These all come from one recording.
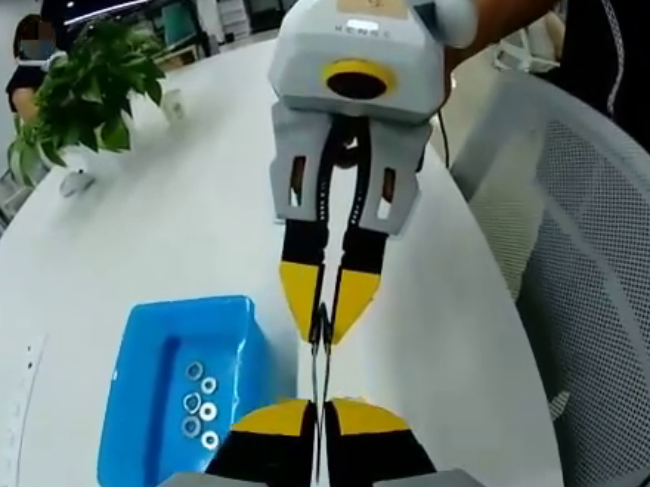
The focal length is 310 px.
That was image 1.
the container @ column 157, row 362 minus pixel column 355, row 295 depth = 8.4 centimeters.
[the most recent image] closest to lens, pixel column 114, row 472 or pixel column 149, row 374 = Pixel column 114, row 472.
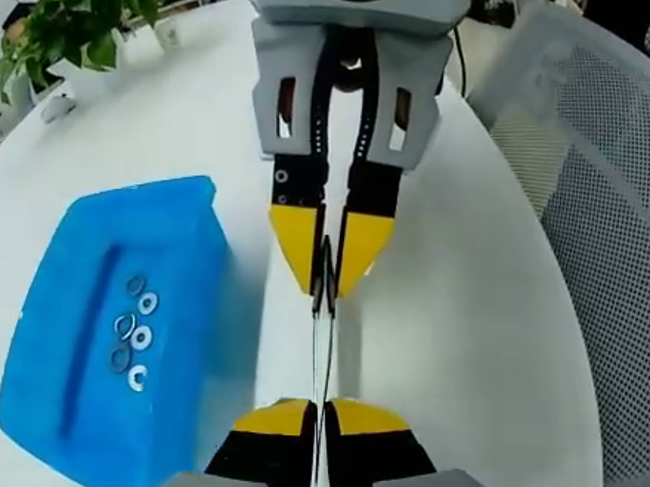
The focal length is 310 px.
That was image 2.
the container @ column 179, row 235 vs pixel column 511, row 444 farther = The container @ column 179, row 235.
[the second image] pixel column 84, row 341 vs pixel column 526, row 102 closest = Pixel column 84, row 341.
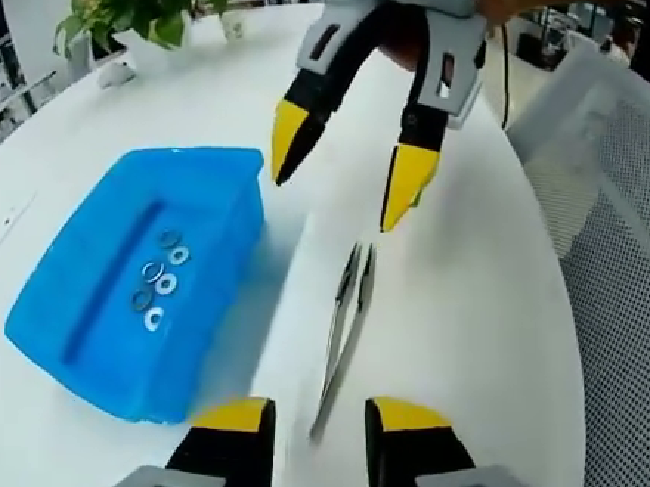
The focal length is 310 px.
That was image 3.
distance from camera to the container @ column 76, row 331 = 15.2 centimeters.
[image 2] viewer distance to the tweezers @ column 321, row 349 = 15.3 centimeters.
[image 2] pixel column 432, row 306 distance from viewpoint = 16.3 centimeters.
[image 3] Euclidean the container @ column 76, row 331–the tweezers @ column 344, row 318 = 17.8 centimeters.
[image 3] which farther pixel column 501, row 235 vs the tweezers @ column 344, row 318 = Pixel column 501, row 235.
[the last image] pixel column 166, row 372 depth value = 11.0 centimeters.
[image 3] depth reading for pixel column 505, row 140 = 30.1 centimeters.
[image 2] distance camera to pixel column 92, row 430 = 12.0 centimeters.
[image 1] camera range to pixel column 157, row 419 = 20.9 centimeters.
